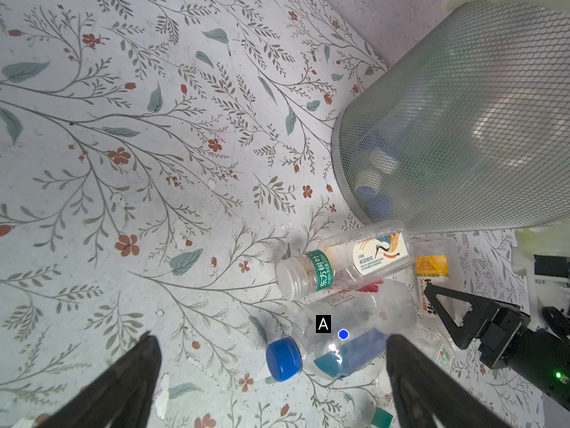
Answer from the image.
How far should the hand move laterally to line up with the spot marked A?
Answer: 64 mm to the right.
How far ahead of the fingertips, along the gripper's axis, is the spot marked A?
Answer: 89 mm.
